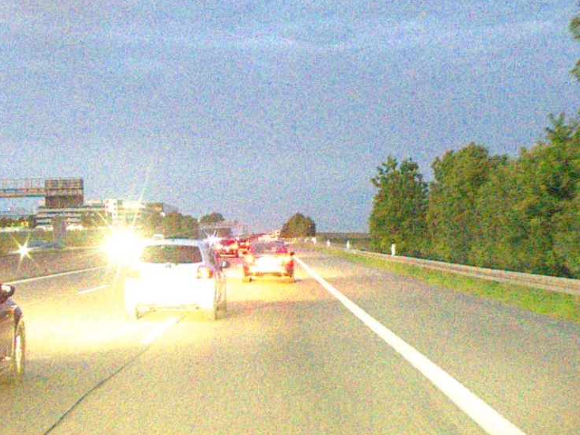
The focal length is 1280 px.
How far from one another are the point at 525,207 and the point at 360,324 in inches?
806

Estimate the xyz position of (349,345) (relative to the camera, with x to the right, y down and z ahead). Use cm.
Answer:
(90, 184, 1922)

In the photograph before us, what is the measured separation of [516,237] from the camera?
44063 mm

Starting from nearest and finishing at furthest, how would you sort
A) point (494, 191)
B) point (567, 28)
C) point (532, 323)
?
point (532, 323), point (567, 28), point (494, 191)

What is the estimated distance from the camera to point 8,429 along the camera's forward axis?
34.0 ft

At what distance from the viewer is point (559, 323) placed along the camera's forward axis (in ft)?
81.4

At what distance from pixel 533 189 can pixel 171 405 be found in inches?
1291

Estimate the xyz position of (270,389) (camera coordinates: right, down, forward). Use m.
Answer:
(-0.21, 1.72, 13.38)

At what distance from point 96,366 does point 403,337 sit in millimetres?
6488

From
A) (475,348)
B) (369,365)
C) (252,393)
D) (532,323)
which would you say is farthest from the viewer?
(532,323)

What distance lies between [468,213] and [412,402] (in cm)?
4659

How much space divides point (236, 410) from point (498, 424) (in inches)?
94.7

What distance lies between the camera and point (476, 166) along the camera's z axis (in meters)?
61.9

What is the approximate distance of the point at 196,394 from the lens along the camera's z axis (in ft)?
42.2

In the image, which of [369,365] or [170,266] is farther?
[170,266]

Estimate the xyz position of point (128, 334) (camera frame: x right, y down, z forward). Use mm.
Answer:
(-2638, 1830, 20930)

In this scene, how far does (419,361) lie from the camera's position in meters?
16.6

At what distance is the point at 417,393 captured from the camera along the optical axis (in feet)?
42.8

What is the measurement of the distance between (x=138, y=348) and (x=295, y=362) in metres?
3.00

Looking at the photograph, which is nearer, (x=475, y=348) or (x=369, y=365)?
(x=369, y=365)

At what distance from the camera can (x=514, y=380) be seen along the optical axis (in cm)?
1435

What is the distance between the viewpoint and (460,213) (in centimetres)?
6016

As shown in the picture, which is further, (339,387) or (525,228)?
(525,228)
